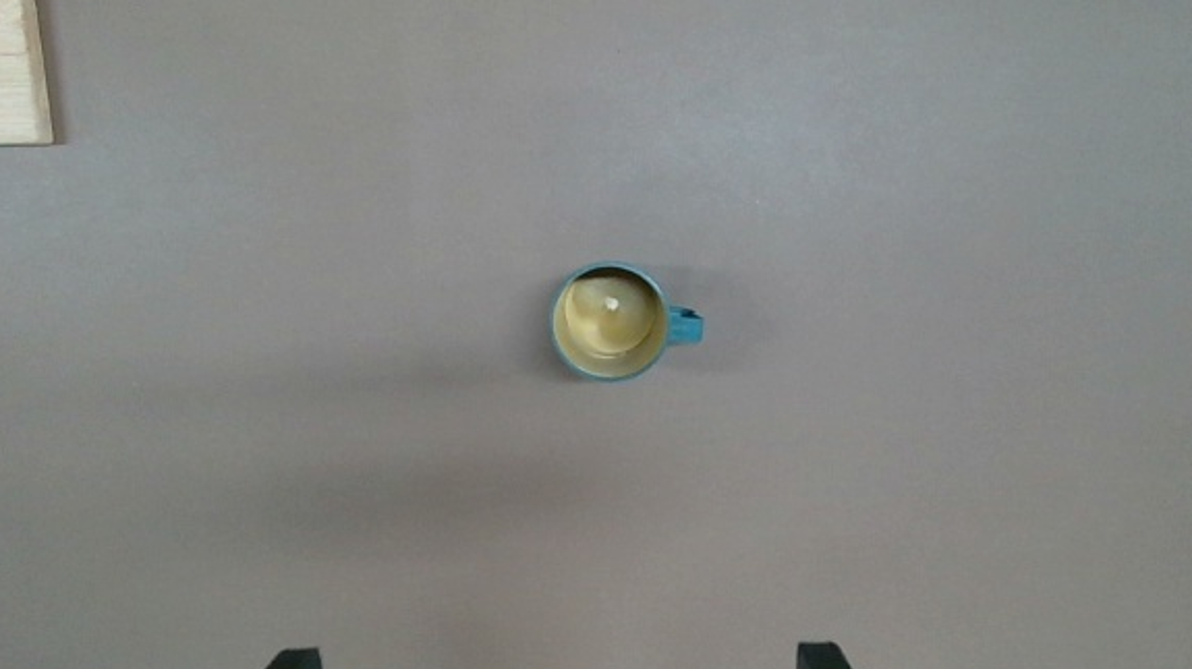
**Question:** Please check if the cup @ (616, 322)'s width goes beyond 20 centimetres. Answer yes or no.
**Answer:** No

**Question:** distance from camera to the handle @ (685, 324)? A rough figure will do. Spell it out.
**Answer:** Sixty-one centimetres

